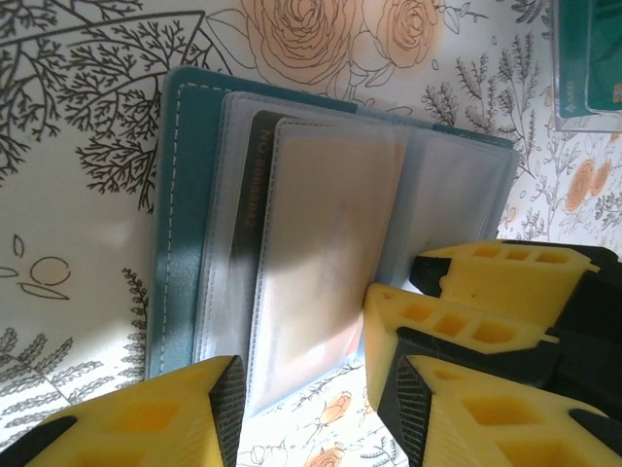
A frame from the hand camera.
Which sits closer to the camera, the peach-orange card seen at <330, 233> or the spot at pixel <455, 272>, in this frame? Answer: the peach-orange card seen at <330, 233>
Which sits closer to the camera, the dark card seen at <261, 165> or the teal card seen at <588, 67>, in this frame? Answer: the dark card
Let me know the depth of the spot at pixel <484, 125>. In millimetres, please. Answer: 170 millimetres
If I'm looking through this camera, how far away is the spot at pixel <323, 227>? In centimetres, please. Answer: 11.4 centimetres
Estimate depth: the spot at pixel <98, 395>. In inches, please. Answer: 4.0 inches
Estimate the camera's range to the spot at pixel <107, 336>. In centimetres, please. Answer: 9.8 centimetres
